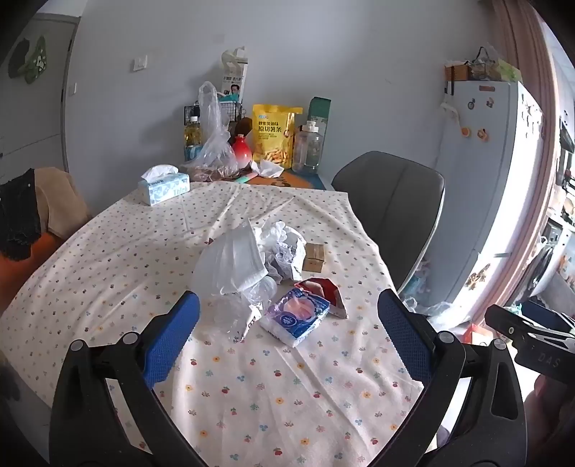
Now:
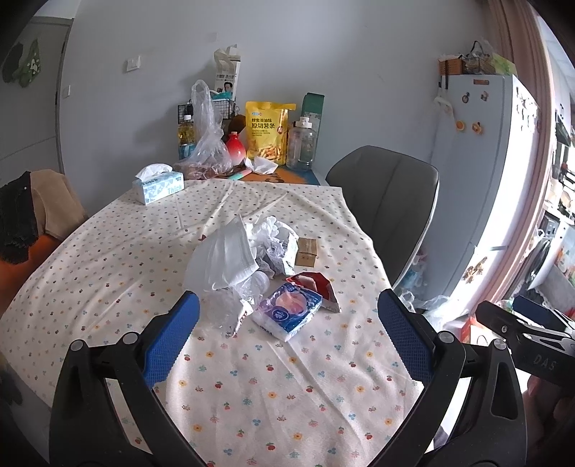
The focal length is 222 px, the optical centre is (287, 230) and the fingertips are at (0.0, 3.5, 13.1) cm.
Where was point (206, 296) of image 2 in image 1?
[213, 301]
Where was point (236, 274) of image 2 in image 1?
[245, 279]
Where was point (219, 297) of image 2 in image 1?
[227, 301]
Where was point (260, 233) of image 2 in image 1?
[268, 238]
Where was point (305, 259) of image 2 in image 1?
[312, 264]
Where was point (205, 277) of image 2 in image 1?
[213, 281]
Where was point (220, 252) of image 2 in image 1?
[228, 256]
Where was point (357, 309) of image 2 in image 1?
[364, 316]
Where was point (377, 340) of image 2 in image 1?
[384, 347]
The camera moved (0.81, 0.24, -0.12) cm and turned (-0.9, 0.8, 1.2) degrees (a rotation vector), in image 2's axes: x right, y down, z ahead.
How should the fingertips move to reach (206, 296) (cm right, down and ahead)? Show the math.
In image 1: (213, 301)
Lens distortion: small
With the camera's turn undone = (213, 301) rotated by (0.9, -0.8, -1.2) degrees = (211, 299)
Shift in x = 211 - 206 = 5 px, too small to triangulate
Depth by eye ≈ 24.6 cm
Right of the camera ≈ -9.8 cm
Down from the camera ≈ 8.1 cm
From the fingertips = (right, down, depth) - fingertips = (-9.8, 8.1, 24.6) - (0.0, 3.5, 13.1) = (-9.8, 4.6, 11.5) cm
Would the fingertips close on that exact spot? no
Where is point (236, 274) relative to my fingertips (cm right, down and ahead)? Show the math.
In image 1: (245, 279)
Lens distortion: small
With the camera's turn undone = (245, 279) rotated by (0.9, -0.8, -1.2) degrees = (243, 276)
Shift in x = 243 - 236 = 7 px, too small to triangulate
Depth by eye ≈ 23.4 cm
Right of the camera ≈ -5.5 cm
Down from the camera ≈ 4.8 cm
From the fingertips = (right, down, depth) - fingertips = (-5.5, 4.8, 23.4) - (0.0, 3.5, 13.1) = (-5.5, 1.3, 10.3) cm
Would the fingertips close on that exact spot? no
